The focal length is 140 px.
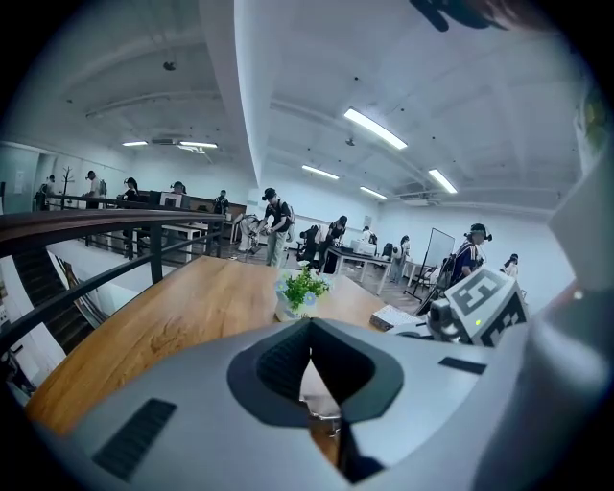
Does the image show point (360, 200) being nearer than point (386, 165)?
No

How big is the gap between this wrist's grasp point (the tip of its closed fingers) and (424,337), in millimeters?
139

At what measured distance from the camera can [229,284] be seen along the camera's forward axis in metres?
0.55

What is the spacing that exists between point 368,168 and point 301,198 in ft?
7.48

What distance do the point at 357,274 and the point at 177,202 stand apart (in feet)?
13.25

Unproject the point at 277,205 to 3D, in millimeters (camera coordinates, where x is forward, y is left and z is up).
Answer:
(2168, 447, 627)

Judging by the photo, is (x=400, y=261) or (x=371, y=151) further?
(x=400, y=261)

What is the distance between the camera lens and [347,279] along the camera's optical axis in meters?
0.90

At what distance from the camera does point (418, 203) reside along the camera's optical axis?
393.1 centimetres

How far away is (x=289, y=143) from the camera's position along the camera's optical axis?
10.601ft

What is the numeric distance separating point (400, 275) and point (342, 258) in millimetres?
2641

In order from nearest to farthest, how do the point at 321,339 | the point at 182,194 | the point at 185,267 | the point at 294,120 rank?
the point at 321,339 → the point at 185,267 → the point at 182,194 → the point at 294,120

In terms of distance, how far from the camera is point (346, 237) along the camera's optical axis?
16.681ft

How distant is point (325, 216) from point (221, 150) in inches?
158.02

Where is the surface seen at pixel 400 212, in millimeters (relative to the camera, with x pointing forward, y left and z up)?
(4542, -3336, 1198)

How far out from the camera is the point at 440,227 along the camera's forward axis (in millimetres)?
3364

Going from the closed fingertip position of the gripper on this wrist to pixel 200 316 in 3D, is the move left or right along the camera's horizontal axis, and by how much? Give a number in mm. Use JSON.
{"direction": "left", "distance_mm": 298}

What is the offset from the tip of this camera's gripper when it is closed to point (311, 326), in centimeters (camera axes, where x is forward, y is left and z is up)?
(-1.1, 0.4, -0.7)

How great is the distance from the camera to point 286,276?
0.37 metres

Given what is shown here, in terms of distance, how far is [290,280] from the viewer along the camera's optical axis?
14.41 inches

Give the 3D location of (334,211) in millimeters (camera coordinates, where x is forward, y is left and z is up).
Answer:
(4896, -965, 1207)

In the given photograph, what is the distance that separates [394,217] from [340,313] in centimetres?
535.9

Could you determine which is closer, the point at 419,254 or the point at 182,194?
the point at 182,194

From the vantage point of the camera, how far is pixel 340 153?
329.6 cm

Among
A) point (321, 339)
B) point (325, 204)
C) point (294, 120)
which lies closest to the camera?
point (321, 339)

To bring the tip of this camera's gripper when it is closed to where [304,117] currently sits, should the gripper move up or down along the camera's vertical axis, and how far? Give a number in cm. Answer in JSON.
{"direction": "up", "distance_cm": 241.9}

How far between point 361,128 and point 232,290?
125.83 inches
